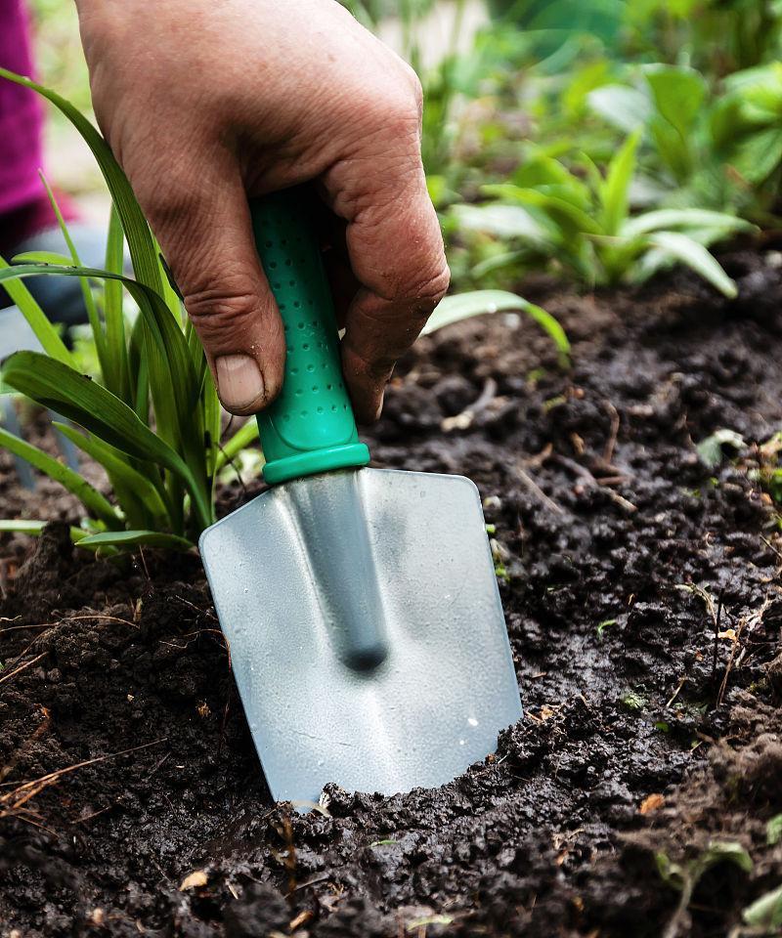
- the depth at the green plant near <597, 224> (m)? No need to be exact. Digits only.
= 0.62
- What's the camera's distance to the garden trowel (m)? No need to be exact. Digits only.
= 0.43
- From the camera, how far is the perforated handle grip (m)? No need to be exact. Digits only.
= 0.42
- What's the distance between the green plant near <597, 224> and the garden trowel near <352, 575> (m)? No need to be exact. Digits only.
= 0.26
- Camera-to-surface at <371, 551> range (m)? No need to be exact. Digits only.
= 0.44
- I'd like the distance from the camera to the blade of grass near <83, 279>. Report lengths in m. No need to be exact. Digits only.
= 0.44
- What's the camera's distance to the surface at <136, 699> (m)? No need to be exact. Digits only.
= 0.42
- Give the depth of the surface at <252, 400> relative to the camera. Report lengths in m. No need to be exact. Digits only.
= 0.41
